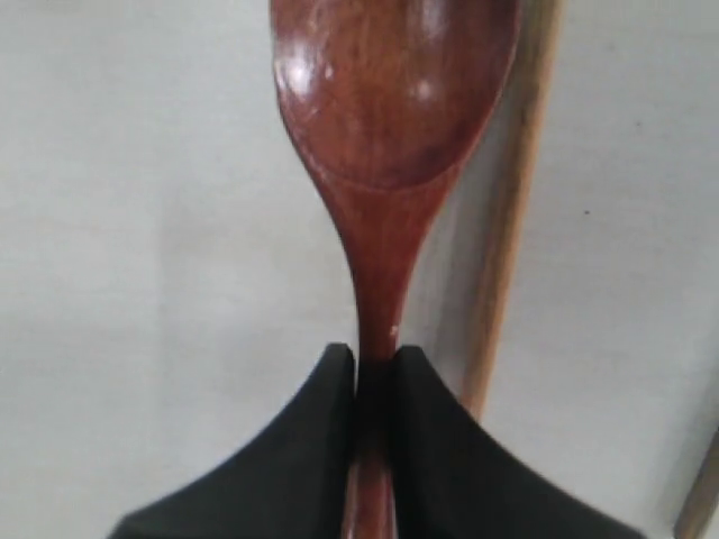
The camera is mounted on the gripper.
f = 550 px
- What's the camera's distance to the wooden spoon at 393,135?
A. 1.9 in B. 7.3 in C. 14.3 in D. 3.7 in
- D. 3.7 in
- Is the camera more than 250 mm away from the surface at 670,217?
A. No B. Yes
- A. No
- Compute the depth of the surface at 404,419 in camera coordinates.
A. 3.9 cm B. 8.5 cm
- B. 8.5 cm
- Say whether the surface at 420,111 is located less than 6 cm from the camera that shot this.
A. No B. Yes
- A. No
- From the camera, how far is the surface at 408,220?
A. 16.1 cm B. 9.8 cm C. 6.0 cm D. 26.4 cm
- B. 9.8 cm
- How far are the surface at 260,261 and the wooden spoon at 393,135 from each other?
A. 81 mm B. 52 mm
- B. 52 mm
